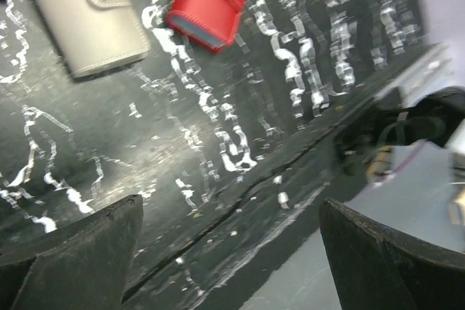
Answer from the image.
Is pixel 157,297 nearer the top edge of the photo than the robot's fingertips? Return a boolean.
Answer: false
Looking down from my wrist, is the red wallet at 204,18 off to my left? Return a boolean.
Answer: true
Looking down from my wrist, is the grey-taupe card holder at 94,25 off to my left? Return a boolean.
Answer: true
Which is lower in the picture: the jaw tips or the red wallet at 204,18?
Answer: the jaw tips
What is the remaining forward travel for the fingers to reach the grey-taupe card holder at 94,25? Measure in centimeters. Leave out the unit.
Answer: 16.8
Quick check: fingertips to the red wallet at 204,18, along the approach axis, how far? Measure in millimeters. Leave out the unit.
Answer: 225
